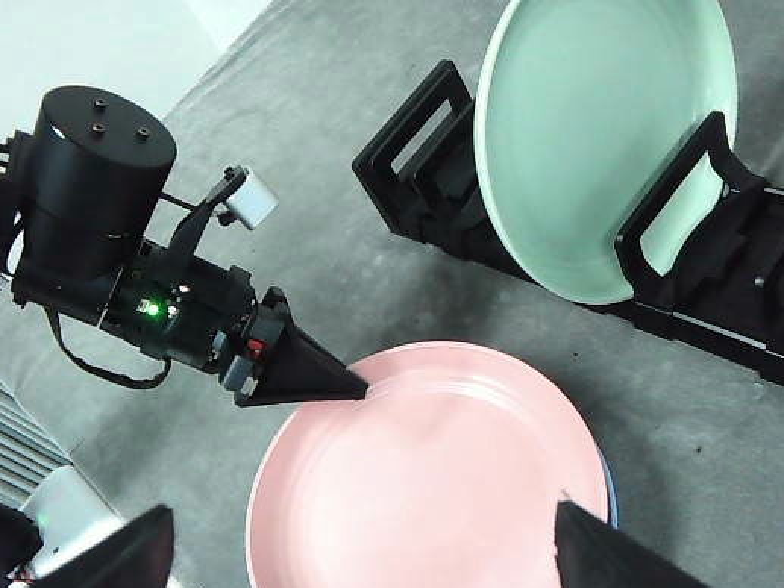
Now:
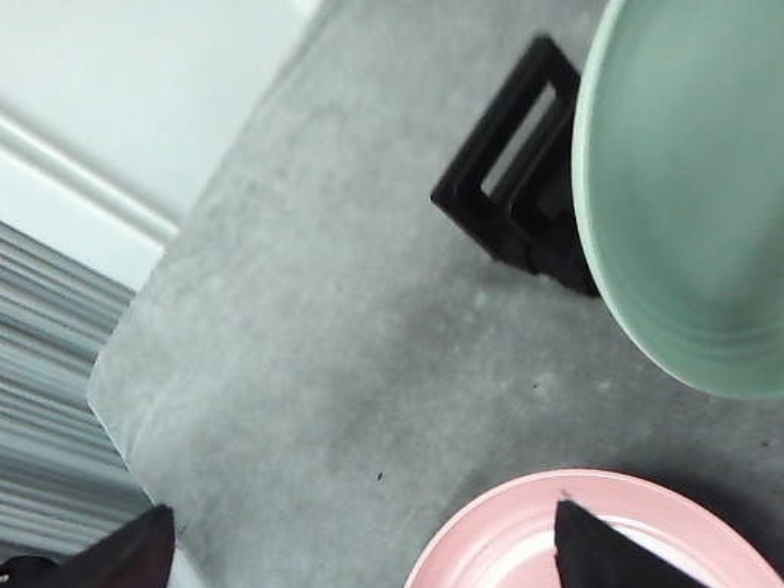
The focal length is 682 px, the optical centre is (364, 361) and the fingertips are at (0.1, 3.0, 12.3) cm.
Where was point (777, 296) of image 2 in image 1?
[594, 243]
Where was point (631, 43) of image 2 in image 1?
[517, 41]
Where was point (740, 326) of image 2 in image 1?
[570, 259]
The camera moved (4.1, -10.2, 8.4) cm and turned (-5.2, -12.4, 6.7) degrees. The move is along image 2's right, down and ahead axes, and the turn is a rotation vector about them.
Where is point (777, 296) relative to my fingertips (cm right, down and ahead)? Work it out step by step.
Match in image 1: (594, 243)
Lens distortion: small
Corrected for the turn = (594, 243) rotated by (5.2, 12.4, -6.7) degrees = (760, 123)
Parallax in y = 123 - 296 = -173 px
Pixels from centre = 123 - 361 = -238 px
Depth = (focal length * move down - pixels from centre * move ahead) / parallax = (682 * (-10.2) - (-238) * 8.4) / (-173) = (-6956.4 - (-1999.2)) / (-173) = -4957.2 / (-173) = 28.7 cm
Right of the camera: about 17.2 cm
Down from the camera: about -2.7 cm
From the fingertips = (right, down, depth) - fingertips = (17.2, -2.7, 28.7) - (0.1, 3.0, 12.3) = (17.1, -5.7, 16.4) cm
Is that point where the fingertips would close? no
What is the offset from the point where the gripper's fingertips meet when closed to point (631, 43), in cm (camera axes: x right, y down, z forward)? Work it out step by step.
Match in image 1: (517, 41)
Lens distortion: small
Corrected for the turn = (517, 41) rotated by (5.2, 12.4, -6.7) degrees = (646, -93)
Parallax in y = -93 - 43 = -136 px
Pixels from centre = -93 - 361 = -454 px
Depth = (focal length * move down - pixels from centre * move ahead) / parallax = (682 * (-10.2) - (-454) * 8.4) / (-136) = (-6956.4 - (-3813.6)) / (-136) = -3142.8 / (-136) = 23.1 cm
Right of the camera = (x - centre x) * depth / focal length = (631 - 364) * 23.1 / 682 = 9.0 cm
Down from the camera = (y - centre y) * depth / focal length = (43 - 361) * 23.1 / 682 = -10.8 cm
From the fingertips = (right, down, depth) - fingertips = (9.0, -10.8, 23.1) - (0.1, 3.0, 12.3) = (8.9, -13.8, 10.8) cm
Is that point where the fingertips would close? no
